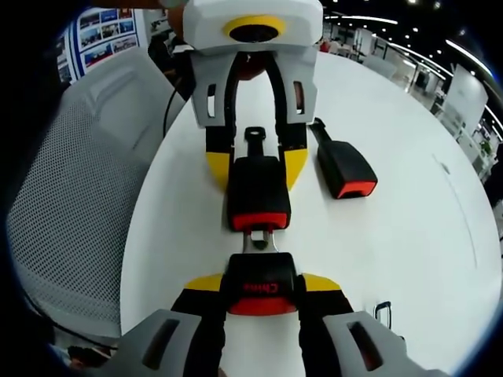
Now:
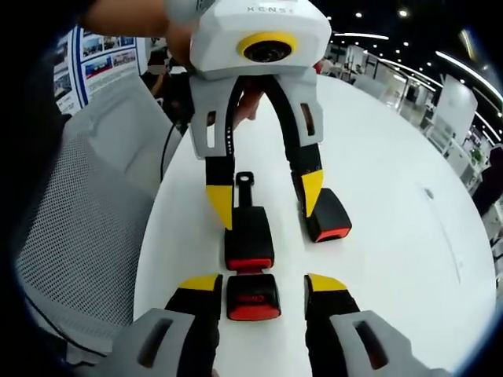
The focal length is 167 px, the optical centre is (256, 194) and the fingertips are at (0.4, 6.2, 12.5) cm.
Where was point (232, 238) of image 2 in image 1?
[237, 193]
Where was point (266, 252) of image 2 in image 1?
[281, 206]
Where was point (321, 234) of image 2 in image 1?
[344, 187]
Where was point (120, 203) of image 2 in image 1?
[117, 170]
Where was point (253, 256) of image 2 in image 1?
[264, 210]
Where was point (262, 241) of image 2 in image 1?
[274, 195]
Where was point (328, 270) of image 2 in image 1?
[349, 232]
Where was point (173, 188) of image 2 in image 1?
[173, 151]
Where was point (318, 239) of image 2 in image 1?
[340, 194]
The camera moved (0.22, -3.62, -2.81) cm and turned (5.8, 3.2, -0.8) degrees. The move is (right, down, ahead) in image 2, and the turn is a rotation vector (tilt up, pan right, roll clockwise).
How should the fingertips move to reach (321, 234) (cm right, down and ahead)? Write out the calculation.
Same point in image 1: (344, 187)
Lens distortion: too large to triangulate
Depth ≈ 17.9 cm
Right of the camera ≈ 7.6 cm
Down from the camera ≈ 4.6 cm
From the fingertips = (right, down, depth) − fingertips = (7.6, 4.6, 17.9) − (0.4, 6.2, 12.5) = (7.2, -1.6, 5.4) cm
If I closed now, would that point be between the fingertips? no
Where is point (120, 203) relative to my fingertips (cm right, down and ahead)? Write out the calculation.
Same point in image 1: (117, 170)
Lens distortion: too large to triangulate
Depth ≈ 20.8 cm
Right of the camera ≈ -22.4 cm
Down from the camera ≈ 1.4 cm
From the fingertips = (right, down, depth) − fingertips = (-22.4, 1.4, 20.8) − (0.4, 6.2, 12.5) = (-22.8, -4.8, 8.3) cm
If I closed now, would that point be between the fingertips? no
